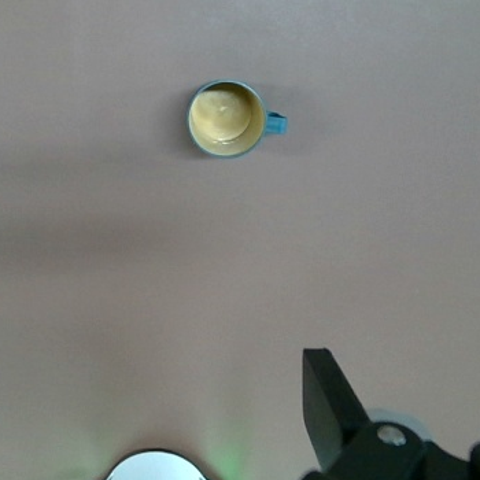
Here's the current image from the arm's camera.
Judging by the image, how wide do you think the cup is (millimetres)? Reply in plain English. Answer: The true width of the cup is 89 millimetres.
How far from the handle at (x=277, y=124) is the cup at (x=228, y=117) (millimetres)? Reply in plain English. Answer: The direct distance between the cup at (x=228, y=117) and the handle at (x=277, y=124) works out to 59 millimetres.
